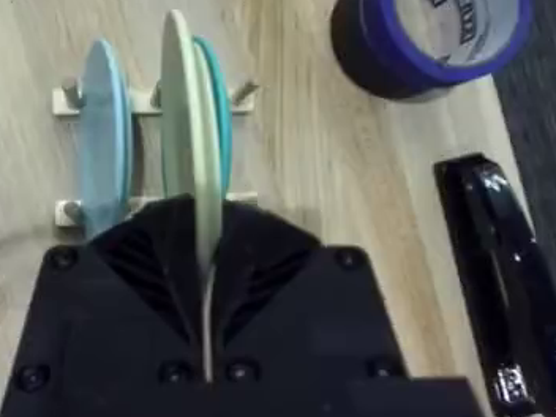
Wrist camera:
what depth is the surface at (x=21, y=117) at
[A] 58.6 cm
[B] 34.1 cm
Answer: [B] 34.1 cm
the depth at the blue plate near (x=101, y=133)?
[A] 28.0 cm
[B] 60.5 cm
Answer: [A] 28.0 cm
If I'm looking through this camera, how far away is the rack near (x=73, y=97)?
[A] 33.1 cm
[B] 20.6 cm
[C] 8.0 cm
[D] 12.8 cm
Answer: [A] 33.1 cm
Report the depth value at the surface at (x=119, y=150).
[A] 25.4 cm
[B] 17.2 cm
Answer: [A] 25.4 cm
